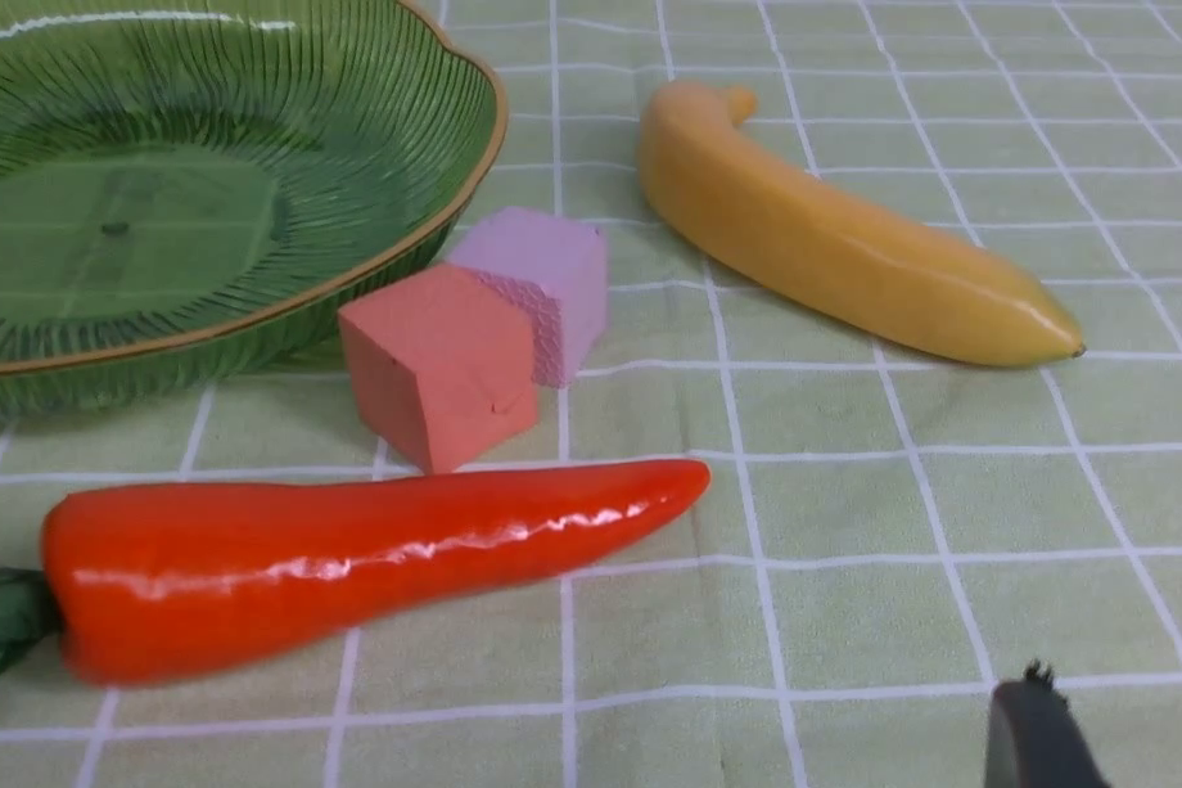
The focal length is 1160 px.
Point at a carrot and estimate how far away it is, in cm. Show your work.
Position in the image: (210, 573)
Edges: (54, 592), (639, 539)
Apparent size = sqrt((639 - 54)**2 + (592 - 539)**2) = 587 px
Physical size ~ 12.1 cm
Depth = focal length * physical size / apparent size = 1160 * 12.1 / 587 = 23.9 cm
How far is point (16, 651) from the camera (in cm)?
23.0
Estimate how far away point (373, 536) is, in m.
0.252
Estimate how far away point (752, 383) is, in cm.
33.2
